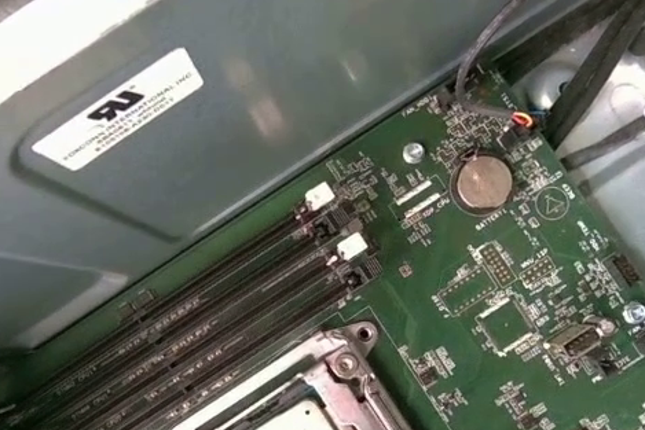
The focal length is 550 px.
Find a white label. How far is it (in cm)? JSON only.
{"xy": [171, 78], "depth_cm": 9.4}
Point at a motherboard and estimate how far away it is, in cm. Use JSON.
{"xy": [421, 333], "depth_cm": 20.2}
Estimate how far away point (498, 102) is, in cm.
20.2
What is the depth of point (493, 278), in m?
0.201
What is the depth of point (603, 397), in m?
0.200
